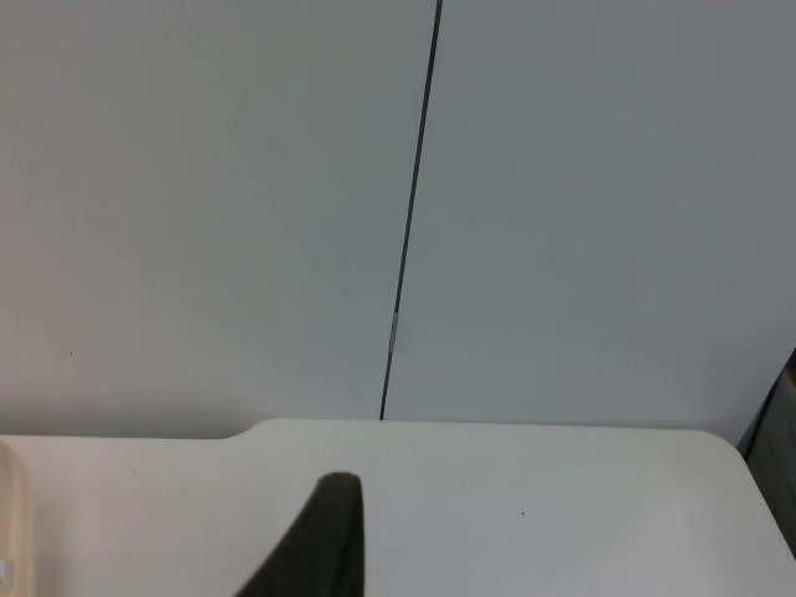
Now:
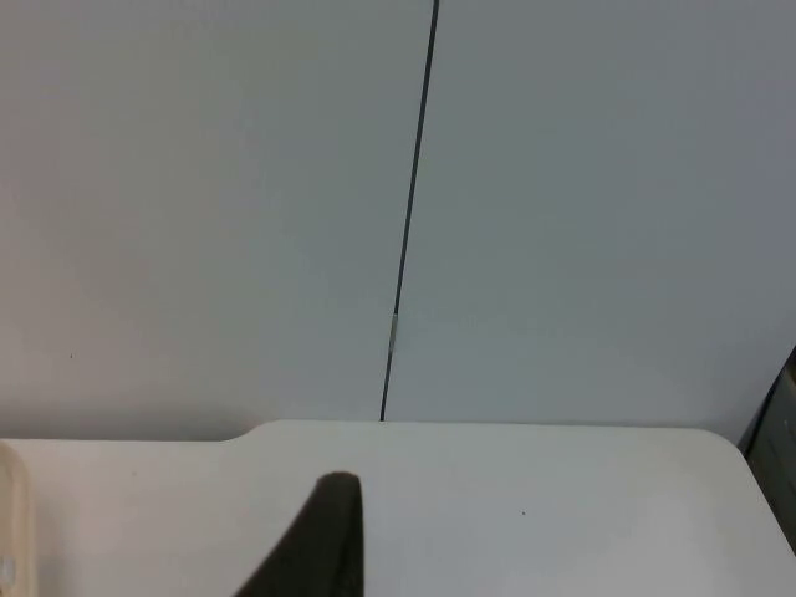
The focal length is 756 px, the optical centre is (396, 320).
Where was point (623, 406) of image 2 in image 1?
[623, 407]
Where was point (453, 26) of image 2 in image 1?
[455, 26]
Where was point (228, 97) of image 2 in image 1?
[229, 96]
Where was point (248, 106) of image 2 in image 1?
[249, 105]
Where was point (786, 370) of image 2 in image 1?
[786, 371]
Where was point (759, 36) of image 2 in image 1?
[762, 38]
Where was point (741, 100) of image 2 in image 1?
[744, 102]
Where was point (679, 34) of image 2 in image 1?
[683, 35]
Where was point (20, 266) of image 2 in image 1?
[20, 264]
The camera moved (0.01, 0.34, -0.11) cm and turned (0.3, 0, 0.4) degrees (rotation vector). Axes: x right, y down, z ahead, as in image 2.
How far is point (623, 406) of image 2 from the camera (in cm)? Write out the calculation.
In image 1: (623, 407)
Lens distortion: small
Without the rotation = (623, 407) rotated by (-0.3, 0, -0.4) degrees = (624, 409)
Disparity in y = 409 - 406 = 3 px, too small to triangulate
Estimated depth: about 78.7 cm
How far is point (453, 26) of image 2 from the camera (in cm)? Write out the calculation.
In image 1: (455, 26)
Lens distortion: small
Without the rotation = (455, 26) rotated by (-0.3, 0, -0.4) degrees = (453, 30)
Disparity in y = 30 - 26 = 4 px, too small to triangulate
Estimated depth: about 52.1 cm
